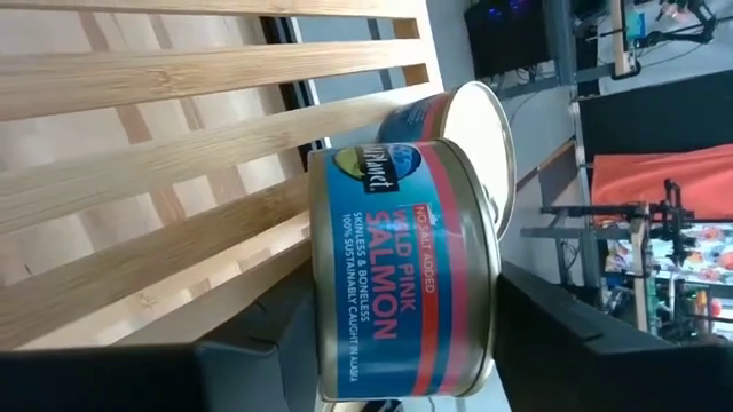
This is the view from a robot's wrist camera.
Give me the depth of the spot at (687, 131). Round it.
3.3 m
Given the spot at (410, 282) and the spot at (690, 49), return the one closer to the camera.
The spot at (410, 282)
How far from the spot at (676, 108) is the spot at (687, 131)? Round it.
0.2 m
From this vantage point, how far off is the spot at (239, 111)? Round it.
0.3 m
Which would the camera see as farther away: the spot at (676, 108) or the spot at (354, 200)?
The spot at (676, 108)
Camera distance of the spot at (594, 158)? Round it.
3.8 m
